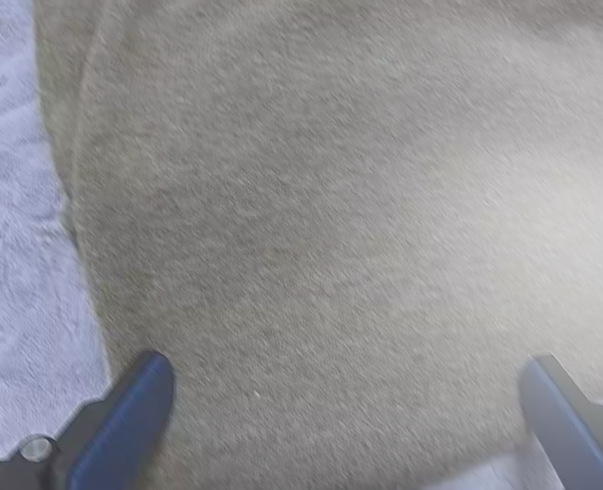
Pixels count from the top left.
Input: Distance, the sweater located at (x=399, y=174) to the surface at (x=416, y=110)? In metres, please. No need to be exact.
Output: 0.02 meters
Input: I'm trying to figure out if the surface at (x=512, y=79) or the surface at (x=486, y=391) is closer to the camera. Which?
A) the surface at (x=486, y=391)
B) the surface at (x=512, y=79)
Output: A) the surface at (x=486, y=391)
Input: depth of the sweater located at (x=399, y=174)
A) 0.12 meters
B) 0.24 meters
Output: A) 0.12 meters
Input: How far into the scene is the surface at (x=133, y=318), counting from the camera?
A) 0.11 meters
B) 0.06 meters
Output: A) 0.11 meters
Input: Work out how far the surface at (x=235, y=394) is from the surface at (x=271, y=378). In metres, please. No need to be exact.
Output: 0.01 meters
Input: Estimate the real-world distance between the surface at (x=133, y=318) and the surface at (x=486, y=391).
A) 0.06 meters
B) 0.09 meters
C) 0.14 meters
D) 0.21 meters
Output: B) 0.09 meters
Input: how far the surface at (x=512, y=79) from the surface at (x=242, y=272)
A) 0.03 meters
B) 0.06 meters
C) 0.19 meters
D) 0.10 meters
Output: D) 0.10 meters
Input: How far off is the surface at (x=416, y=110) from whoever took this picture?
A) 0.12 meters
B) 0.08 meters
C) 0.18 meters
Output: A) 0.12 meters
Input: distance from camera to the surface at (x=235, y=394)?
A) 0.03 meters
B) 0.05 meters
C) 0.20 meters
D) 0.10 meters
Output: D) 0.10 meters
